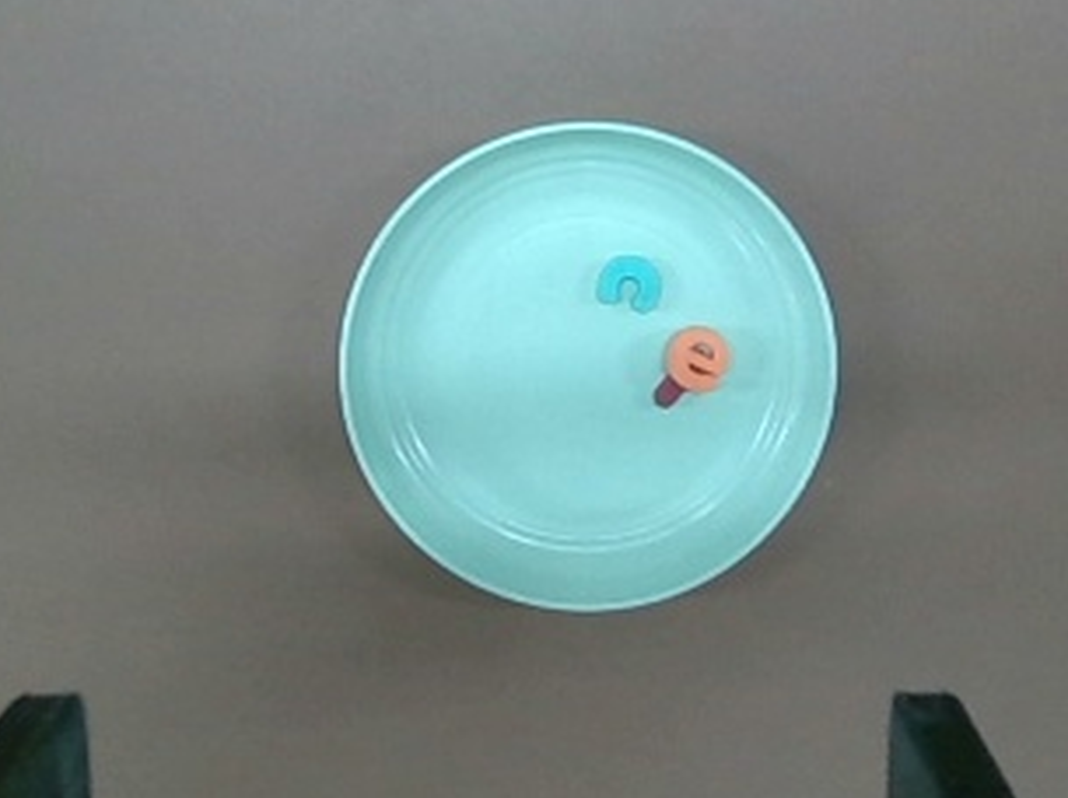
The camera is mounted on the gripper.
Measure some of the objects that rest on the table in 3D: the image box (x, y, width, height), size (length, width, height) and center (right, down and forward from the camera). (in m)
- mint green plate: [340, 122, 497, 490], [0.192, 0.192, 0.022], [0.022, -0.014, 0.556] m

